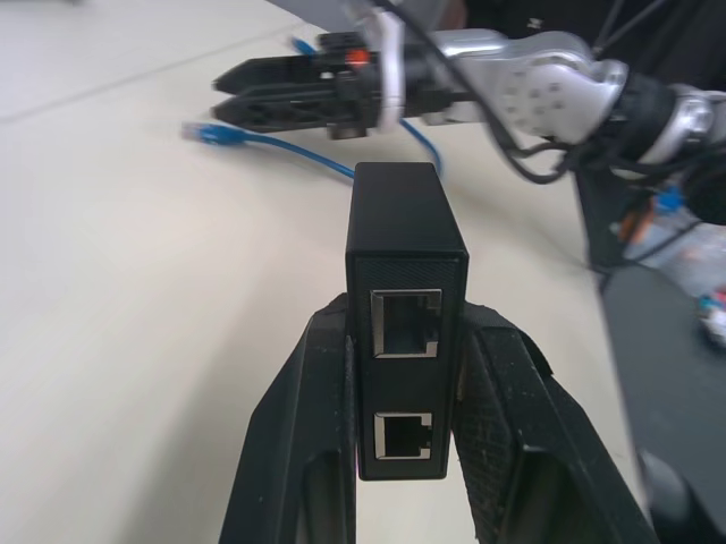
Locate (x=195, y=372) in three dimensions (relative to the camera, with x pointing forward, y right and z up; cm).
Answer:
(18.1, -6.8, -4.0)

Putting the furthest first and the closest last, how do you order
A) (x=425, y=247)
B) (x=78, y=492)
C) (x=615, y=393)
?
(x=615, y=393) → (x=78, y=492) → (x=425, y=247)

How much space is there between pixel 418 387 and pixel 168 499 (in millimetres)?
112

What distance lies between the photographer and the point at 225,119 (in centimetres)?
27.5

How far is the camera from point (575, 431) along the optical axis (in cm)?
6.1

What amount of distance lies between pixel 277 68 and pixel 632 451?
306 mm

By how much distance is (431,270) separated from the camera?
7.4cm

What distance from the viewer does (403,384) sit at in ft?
0.269

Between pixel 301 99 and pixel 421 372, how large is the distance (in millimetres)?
222

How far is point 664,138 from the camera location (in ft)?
0.911

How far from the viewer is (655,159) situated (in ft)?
0.938

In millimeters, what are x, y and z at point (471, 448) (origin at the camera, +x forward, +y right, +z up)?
(74, 18, -29)

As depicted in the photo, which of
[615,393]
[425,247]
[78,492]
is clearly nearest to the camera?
[425,247]

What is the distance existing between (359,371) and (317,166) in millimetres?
262

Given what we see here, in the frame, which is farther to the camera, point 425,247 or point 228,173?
point 228,173

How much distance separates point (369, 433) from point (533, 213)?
1.171 feet

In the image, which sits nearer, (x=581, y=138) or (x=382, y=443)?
(x=382, y=443)

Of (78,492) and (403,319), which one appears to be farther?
(78,492)

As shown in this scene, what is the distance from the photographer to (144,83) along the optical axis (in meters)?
0.320

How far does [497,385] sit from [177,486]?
5.16 inches

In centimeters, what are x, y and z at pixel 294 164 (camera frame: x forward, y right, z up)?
(31.4, -4.8, 7.7)

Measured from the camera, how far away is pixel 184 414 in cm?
16.7

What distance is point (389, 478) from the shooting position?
0.093 meters
